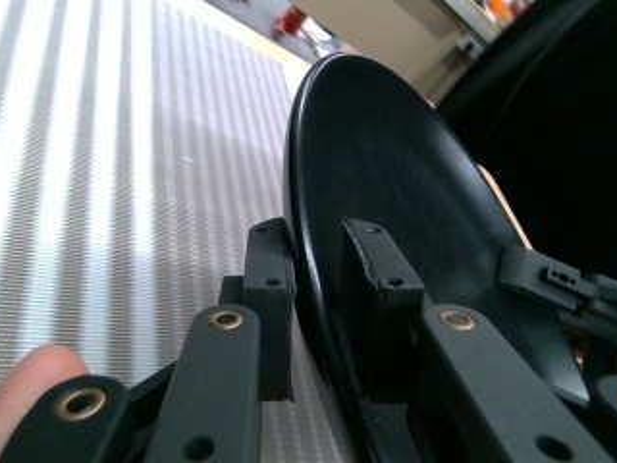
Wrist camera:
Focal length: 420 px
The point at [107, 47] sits 27.4 centimetres from the camera.
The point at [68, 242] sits 18.9 centimetres from the camera.
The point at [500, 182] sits 155.6 centimetres from the camera.
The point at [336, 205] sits 17.3 centimetres from the camera.
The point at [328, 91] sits 19.0 centimetres from the camera.
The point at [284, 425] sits 21.7 centimetres from the camera.
